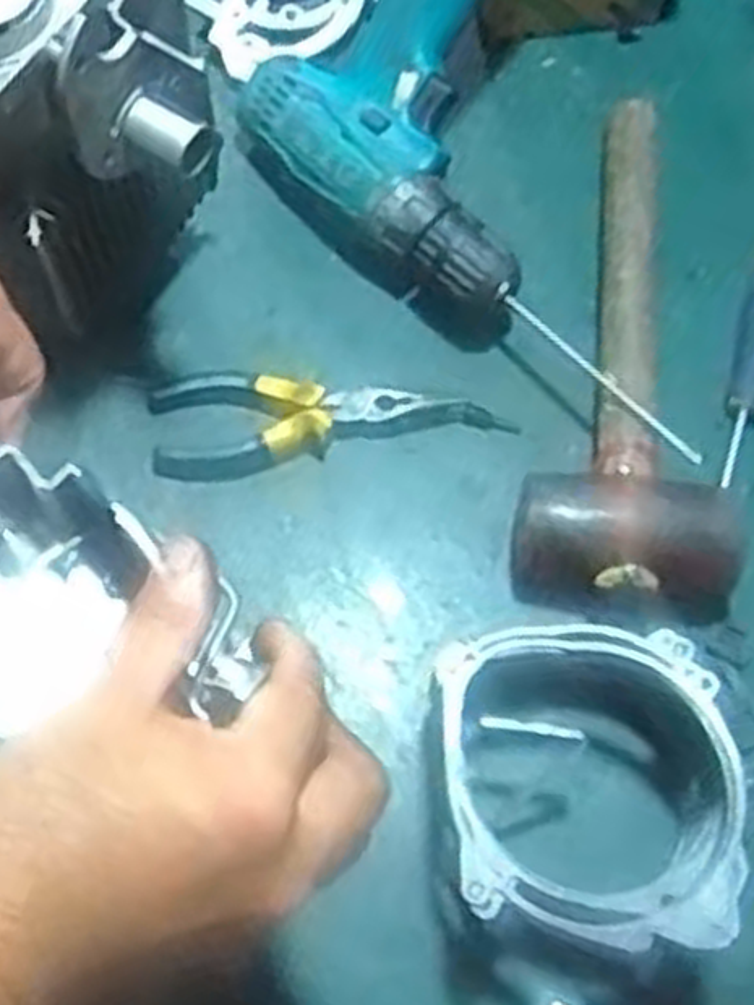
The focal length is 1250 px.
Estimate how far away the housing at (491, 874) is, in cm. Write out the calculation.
Edge pixels: (586, 623), (586, 949)
Real size ≈ 13.5 cm
Apparent size = 949 − 623 = 326 px
Depth = focal length × real size / apparent size = 1250 × 13.5 / 326 = 51.8 cm
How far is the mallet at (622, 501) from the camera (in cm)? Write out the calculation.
Edge pixels: (652, 102), (535, 606)
Real size ≈ 25.6 cm
Apparent size = √((652 − 535)² + (606 − 102)²) = 517 px
Depth = focal length × real size / apparent size = 1250 × 25.6 / 517 = 61.9 cm
